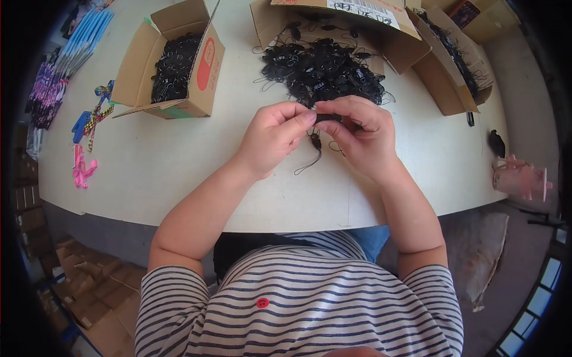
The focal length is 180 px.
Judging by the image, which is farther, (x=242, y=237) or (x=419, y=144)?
(x=242, y=237)

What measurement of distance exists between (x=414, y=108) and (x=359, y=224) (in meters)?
0.245

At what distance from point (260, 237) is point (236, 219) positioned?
112 mm

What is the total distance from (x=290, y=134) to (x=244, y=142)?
54 mm

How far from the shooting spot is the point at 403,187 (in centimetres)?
21.0

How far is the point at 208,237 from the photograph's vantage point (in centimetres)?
23.6

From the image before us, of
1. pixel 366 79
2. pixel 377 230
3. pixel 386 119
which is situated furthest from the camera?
pixel 377 230

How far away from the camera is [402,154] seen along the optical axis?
11.24 inches

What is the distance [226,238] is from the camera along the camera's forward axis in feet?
1.319

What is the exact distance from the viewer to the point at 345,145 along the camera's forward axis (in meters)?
0.199

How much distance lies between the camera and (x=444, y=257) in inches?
8.59

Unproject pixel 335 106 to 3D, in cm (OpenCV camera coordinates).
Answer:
(4.3, -7.6, 17.7)

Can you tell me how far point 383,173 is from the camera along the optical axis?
199 millimetres

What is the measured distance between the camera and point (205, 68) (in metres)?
0.211

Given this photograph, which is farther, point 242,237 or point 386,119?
point 242,237

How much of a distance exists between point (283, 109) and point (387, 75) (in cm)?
22.9

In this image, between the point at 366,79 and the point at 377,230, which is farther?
the point at 377,230

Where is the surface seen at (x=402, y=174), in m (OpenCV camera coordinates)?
(0.141, -0.008, 0.210)

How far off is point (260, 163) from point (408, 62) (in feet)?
1.153

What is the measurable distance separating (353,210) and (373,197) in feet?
0.131

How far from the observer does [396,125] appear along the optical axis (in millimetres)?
283

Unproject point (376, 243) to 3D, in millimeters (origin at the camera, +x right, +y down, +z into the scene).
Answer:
(227, 173, 447)

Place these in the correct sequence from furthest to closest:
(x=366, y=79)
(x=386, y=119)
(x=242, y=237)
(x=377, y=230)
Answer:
(x=377, y=230) > (x=242, y=237) > (x=366, y=79) > (x=386, y=119)
